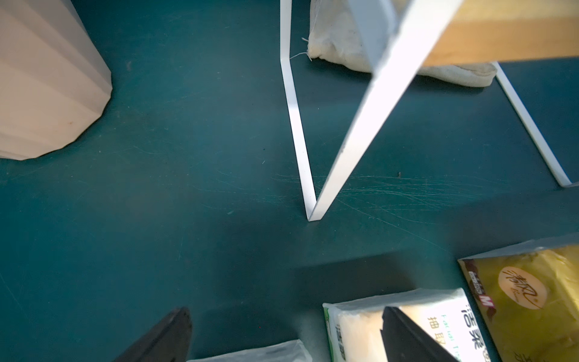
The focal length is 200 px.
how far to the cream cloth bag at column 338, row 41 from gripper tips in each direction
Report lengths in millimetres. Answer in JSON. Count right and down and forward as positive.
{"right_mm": 61, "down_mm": -126, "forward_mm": 225}
